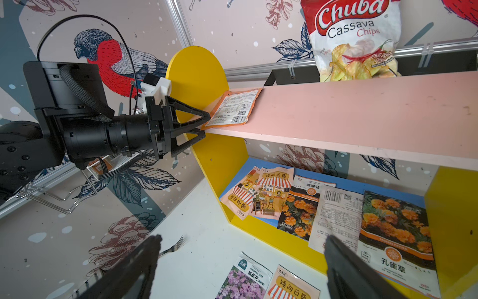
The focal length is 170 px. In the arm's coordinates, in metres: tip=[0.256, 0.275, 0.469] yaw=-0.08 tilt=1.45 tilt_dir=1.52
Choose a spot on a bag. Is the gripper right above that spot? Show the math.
Bag: pixel (354, 28)
Spot straight below the gripper: below the picture
Error right in the picture ≈ 0.241 m
Error up in the picture ≈ 0.355 m
Picture right, in the arm's axes = (cos(yaw), sin(yaw)) = (cos(-0.08), sin(-0.08)) = (0.997, -0.080)
Picture up, in the arm's axes = (-sin(yaw), cos(yaw)) = (0.080, 0.997)
Move = error right × picture right + error up × picture up = 0.241 × (0.997, -0.080) + 0.355 × (0.080, 0.997) = (0.269, 0.335) m
New position = tip + move = (0.256, 0.275) + (0.269, 0.335) = (0.525, 0.610) m
Distance to move = √(0.269² + 0.335²) = 0.430 m
Lined up (within 0.02 m)? 0.430 ≥ 0.02, so no
